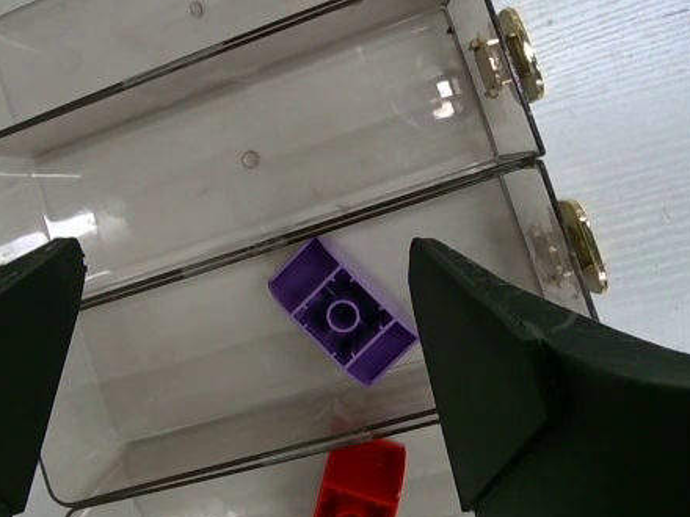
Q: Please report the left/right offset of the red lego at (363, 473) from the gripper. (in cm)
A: 4.7 to the right
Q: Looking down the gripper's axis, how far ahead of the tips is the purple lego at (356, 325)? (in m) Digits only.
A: 0.033
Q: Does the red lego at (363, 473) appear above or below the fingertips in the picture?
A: below
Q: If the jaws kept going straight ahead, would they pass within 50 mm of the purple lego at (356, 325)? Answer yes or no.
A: no
